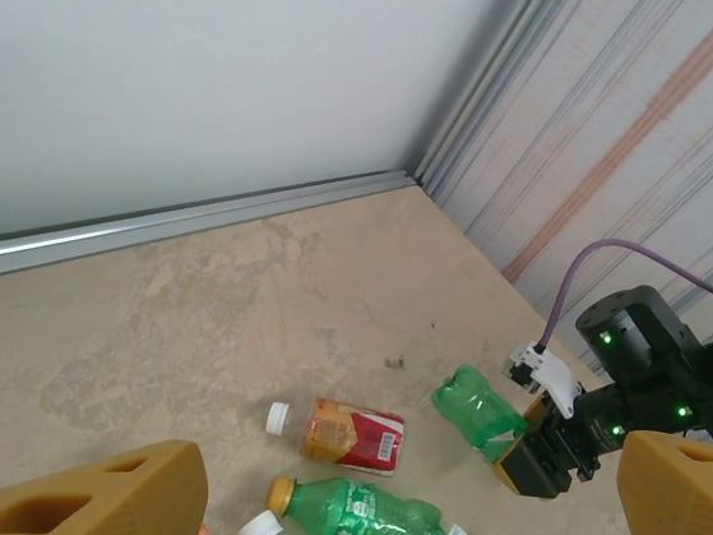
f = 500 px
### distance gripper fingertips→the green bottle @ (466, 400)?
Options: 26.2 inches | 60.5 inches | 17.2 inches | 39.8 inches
17.2 inches

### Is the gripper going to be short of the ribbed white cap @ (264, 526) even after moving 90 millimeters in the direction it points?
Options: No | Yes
Yes

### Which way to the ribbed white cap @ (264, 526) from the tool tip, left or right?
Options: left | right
left

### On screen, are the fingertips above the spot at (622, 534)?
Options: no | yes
yes

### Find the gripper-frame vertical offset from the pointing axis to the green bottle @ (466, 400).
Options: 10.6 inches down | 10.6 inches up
10.6 inches down

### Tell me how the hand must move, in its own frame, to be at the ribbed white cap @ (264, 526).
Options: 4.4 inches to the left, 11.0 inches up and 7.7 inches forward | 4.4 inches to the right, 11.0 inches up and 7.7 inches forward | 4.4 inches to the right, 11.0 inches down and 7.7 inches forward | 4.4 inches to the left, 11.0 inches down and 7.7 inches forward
4.4 inches to the left, 11.0 inches down and 7.7 inches forward

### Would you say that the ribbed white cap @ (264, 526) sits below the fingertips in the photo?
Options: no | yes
yes

